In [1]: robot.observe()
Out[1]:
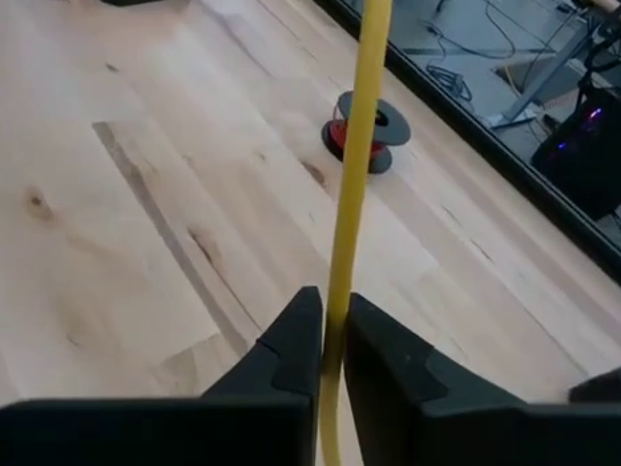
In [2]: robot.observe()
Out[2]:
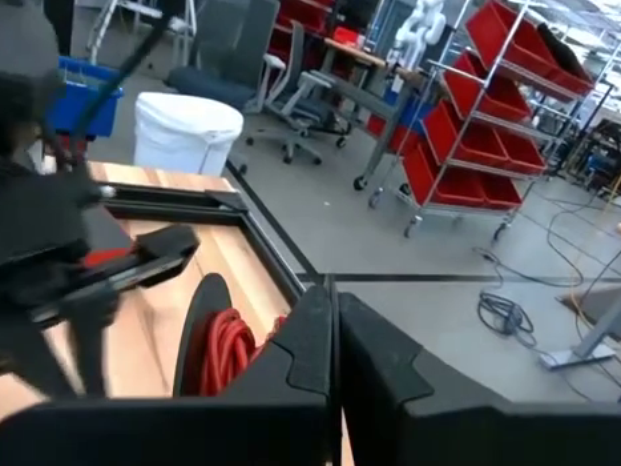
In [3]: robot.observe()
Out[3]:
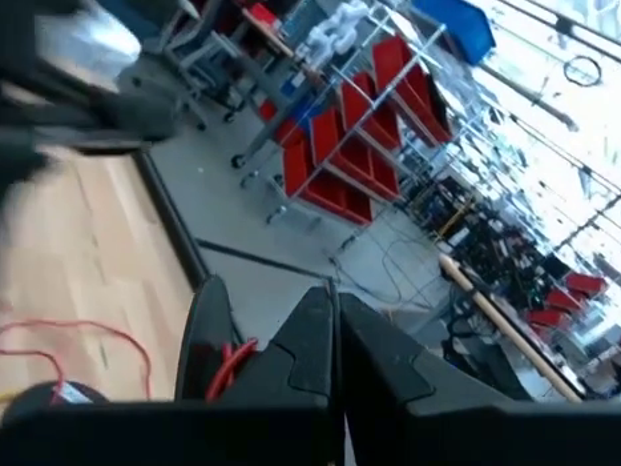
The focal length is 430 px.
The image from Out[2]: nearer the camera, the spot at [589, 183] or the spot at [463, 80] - the spot at [463, 80]
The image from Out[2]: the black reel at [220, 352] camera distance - 100mm
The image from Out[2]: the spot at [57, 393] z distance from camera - 206mm
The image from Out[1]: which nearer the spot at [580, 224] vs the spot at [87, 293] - the spot at [87, 293]
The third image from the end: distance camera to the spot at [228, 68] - 380mm
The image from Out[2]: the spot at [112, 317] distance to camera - 228mm
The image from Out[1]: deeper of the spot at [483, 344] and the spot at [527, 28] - the spot at [527, 28]
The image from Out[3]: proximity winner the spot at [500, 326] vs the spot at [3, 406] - the spot at [3, 406]
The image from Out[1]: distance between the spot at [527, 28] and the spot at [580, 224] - 4476mm
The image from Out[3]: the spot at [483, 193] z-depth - 4487mm
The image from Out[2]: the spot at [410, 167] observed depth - 3171mm
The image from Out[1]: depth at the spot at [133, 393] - 186mm
